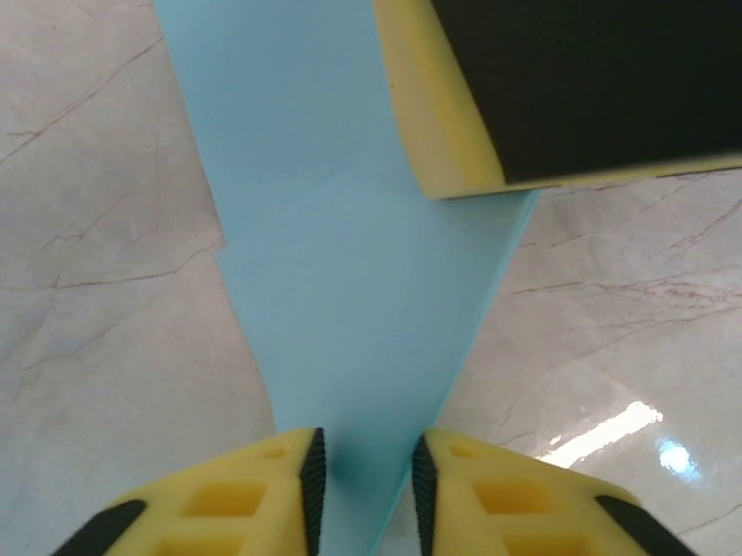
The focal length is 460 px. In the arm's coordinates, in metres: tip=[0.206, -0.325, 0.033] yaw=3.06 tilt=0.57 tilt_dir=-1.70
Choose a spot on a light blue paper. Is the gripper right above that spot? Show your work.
Light blue paper: at (362, 283)
Where the gripper would land: (366, 436)
Gap right in the picture ≈ -0.001 m
Gap up in the picture ≈ 0.036 m
Picture right, in the arm's axes = (cos(yaw), sin(yaw)) = (cos(3.06), sin(3.06)) = (-0.997, 0.082)
Picture up, in the arm's axes = (-sin(yaw), cos(yaw)) = (-0.082, -0.997)
Move = gap right × picture right + gap up × picture up = -0.001 × (-0.997, 0.082) + 0.036 × (-0.082, -0.997) = (-0.002, -0.036) m
Goal = tip + move = (0.206, -0.325) + (-0.002, -0.036) = (0.204, -0.361) m
Distance to move = √((-0.002)² + (-0.036)²) = 0.036 m
Lined up (within 0.02 m)? 0.036 ≥ 0.02, so no
